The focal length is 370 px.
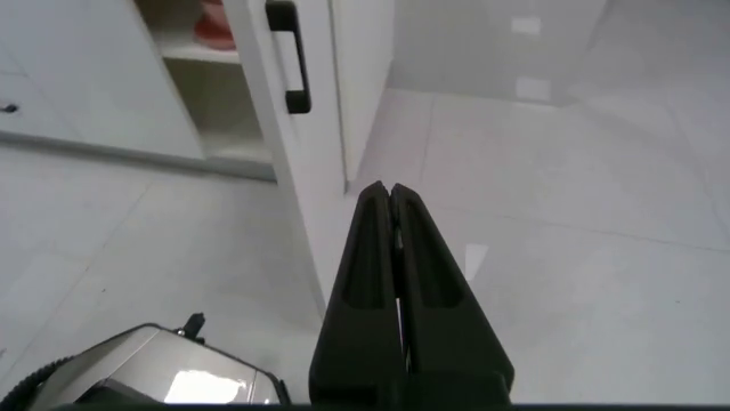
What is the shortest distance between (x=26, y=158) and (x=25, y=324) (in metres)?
0.648

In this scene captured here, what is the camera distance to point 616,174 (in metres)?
1.077

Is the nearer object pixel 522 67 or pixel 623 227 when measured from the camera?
pixel 623 227

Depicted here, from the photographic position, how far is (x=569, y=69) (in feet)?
3.969

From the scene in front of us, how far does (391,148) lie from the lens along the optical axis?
1172 millimetres

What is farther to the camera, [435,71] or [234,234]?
[435,71]

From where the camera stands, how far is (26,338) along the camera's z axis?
83.1 cm

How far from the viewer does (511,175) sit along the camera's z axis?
108.8 cm

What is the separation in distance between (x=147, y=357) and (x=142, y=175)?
75.7 cm

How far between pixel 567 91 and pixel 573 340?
0.942 metres

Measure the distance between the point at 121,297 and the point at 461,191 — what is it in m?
0.919

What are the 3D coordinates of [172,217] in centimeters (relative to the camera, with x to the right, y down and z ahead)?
(-52.2, 2.8, 103.1)

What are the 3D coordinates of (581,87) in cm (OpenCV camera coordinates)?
(82.2, -44.6, 134.9)

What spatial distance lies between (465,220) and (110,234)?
966mm

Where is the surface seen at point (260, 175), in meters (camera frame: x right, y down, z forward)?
(-0.297, -0.096, 1.107)

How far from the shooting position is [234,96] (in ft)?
3.783

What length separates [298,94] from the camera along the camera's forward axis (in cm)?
33.7

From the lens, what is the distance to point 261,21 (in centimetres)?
26.0

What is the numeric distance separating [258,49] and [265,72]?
1.9 centimetres

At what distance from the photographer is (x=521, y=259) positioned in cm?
91.1

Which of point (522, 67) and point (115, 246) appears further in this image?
point (522, 67)
